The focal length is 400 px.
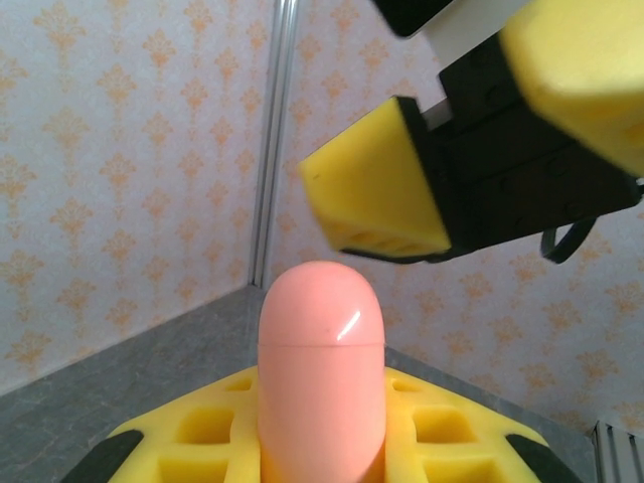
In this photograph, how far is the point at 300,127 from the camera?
833 mm

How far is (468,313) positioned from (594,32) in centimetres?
73.0

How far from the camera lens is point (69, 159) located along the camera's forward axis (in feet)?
1.765

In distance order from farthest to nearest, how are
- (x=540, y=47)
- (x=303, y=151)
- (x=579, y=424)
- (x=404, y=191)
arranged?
(x=303, y=151)
(x=579, y=424)
(x=404, y=191)
(x=540, y=47)

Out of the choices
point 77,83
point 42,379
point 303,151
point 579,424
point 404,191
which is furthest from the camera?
point 303,151

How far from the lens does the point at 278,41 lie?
788mm

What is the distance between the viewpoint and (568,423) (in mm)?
676

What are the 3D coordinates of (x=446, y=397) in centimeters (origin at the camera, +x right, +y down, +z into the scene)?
(2.3, 2.8, 7.2)

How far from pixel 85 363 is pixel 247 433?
661 mm

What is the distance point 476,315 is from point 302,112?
0.527m

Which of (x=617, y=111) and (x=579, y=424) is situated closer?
(x=617, y=111)

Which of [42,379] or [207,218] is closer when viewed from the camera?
[42,379]

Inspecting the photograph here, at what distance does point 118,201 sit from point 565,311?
29.17 inches

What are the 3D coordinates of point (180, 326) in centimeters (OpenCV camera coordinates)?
(-25.3, 15.6, 73.1)

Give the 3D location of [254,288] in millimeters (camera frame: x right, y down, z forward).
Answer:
(-146, 106, 917)

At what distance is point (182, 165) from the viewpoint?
0.702 metres

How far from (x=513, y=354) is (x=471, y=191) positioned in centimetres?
66.1

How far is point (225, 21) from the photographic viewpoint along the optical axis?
2.244 ft

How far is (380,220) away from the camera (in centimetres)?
11.6

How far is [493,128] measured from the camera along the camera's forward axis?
5.53 inches

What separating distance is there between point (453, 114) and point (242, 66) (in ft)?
2.268

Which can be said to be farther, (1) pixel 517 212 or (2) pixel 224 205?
(2) pixel 224 205

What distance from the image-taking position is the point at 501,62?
0.132 meters
